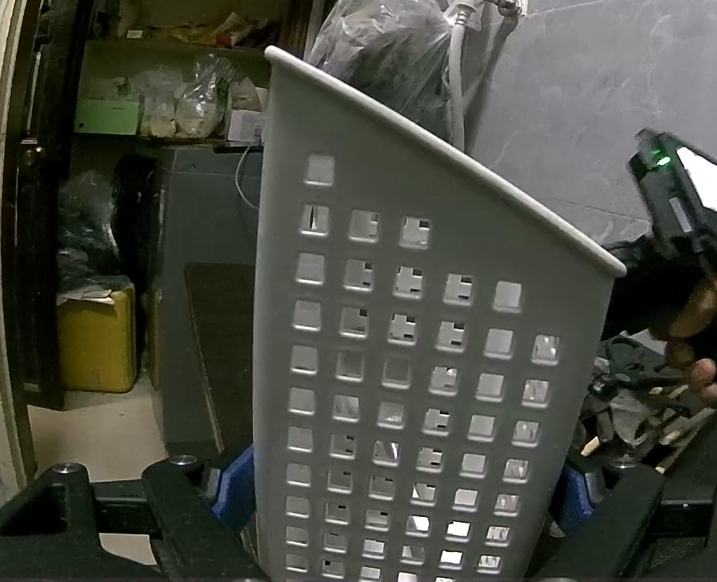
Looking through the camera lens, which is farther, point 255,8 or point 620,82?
point 255,8

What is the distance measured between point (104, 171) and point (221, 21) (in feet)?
2.454

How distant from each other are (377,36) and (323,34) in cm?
11.7

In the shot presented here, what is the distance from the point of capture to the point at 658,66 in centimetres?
53.8

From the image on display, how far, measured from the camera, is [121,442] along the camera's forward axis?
4.725ft

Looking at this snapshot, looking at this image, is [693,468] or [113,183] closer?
[693,468]

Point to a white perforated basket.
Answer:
(420, 361)

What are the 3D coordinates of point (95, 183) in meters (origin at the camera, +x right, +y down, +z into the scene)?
(-0.951, -0.388, 1.735)

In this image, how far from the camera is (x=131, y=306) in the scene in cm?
170.1

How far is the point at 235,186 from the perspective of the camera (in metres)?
1.229

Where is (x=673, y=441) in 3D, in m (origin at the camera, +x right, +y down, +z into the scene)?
(0.217, 0.104, 0.315)

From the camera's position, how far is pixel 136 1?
5.766ft

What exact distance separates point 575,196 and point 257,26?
1.702 meters

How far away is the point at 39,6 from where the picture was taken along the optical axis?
765 millimetres

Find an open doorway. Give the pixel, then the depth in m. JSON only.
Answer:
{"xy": [199, 104], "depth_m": 1.980}

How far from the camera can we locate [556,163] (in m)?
0.722

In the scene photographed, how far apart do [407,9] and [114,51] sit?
1.588 metres

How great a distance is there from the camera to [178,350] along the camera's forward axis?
133.0cm

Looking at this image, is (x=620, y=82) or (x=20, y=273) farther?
(x=20, y=273)
